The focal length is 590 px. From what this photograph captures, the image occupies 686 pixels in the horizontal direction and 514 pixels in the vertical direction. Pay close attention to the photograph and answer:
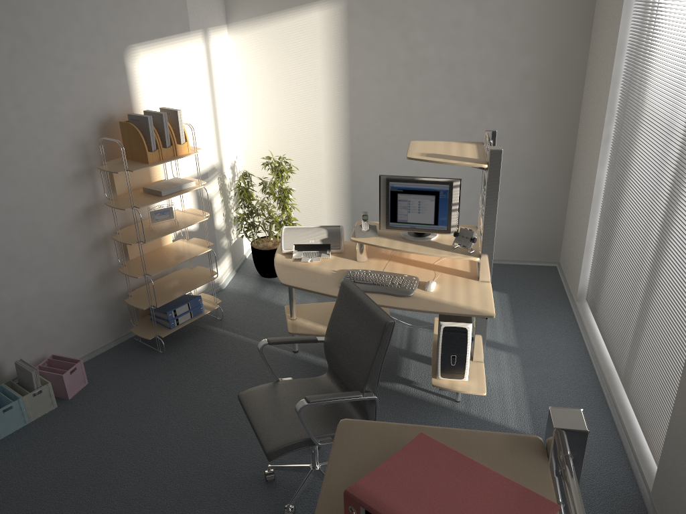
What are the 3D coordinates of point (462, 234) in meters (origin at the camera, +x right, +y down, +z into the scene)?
(0.75, -0.14, 3.71)

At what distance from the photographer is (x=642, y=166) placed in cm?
357

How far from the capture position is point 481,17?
188 inches

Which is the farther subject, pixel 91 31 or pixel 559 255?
pixel 559 255

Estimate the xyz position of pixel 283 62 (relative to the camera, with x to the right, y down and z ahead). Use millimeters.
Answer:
(-522, -1693, 5170)

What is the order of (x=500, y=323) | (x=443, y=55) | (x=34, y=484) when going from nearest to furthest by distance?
(x=34, y=484) → (x=500, y=323) → (x=443, y=55)

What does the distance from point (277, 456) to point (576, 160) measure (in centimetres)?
368

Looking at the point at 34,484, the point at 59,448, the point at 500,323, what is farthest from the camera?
the point at 500,323

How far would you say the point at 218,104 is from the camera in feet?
16.4

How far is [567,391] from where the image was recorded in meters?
3.83

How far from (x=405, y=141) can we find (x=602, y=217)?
5.87 ft

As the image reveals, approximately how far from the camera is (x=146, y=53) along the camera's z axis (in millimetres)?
4143

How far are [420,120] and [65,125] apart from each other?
2834 millimetres

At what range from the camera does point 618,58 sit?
401 cm

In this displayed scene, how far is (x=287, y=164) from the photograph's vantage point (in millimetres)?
5553

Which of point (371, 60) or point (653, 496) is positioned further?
point (371, 60)

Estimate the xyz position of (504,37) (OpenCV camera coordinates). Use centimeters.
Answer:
(130, -177, 480)

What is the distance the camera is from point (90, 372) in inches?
164

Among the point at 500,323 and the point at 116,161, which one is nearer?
the point at 116,161

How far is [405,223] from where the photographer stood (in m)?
3.88

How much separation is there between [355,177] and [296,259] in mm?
1689

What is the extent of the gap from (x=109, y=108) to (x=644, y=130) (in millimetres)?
3417

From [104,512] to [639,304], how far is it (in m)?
3.17
